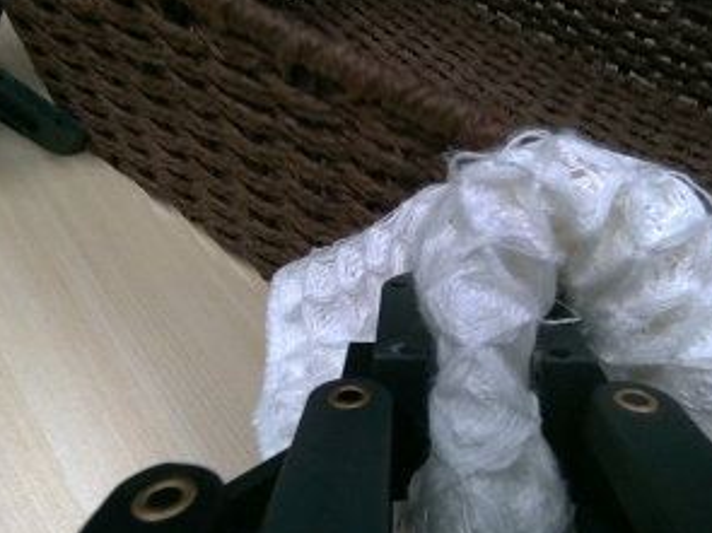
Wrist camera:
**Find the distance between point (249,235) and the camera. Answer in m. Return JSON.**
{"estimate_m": 0.203}

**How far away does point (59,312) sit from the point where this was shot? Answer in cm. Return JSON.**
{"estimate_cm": 21.9}

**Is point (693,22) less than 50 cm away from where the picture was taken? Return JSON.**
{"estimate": true}

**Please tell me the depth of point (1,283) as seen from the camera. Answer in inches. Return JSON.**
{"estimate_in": 8.9}

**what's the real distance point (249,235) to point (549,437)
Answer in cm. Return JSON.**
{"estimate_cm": 14.9}

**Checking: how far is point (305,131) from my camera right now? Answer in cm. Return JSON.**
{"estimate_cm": 14.0}

